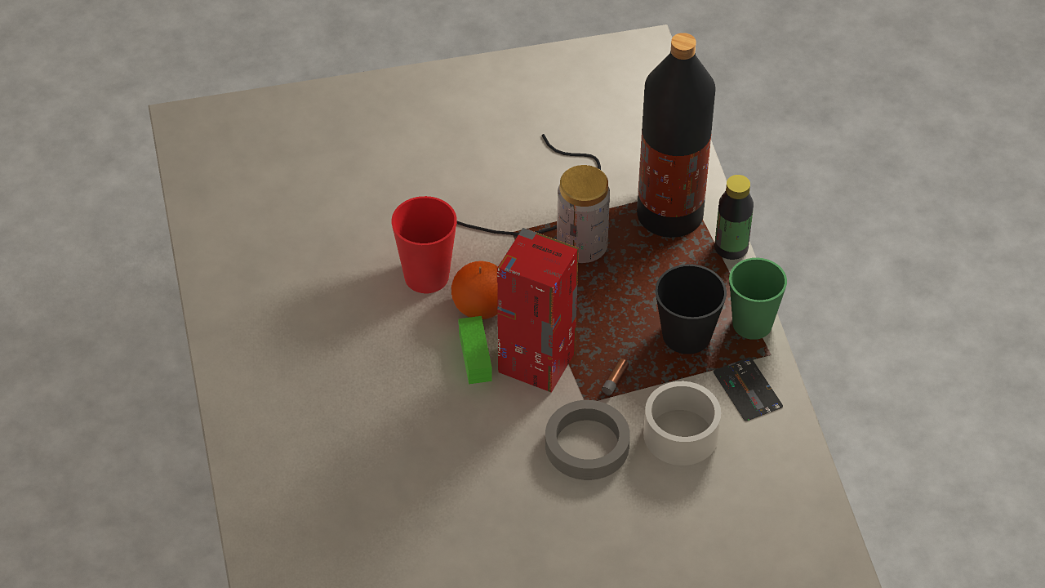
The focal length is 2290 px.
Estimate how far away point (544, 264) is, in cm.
269.2
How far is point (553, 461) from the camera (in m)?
2.75
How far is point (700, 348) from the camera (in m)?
2.86
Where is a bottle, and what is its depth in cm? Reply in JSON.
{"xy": [734, 219], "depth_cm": 290.3}
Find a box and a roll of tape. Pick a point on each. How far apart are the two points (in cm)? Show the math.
Box: pixel (537, 309), depth ≈ 271.2 cm
Roll of tape: pixel (584, 465), depth ≈ 272.5 cm
Offset across the image ≈ 19.5 cm
Depth offset = 272.5 - 271.2 = 1.3 cm
Distance = sqrt(offset across the image^2 + depth offset^2) = sqrt(19.5^2 + 1.3^2) = 19.5 cm
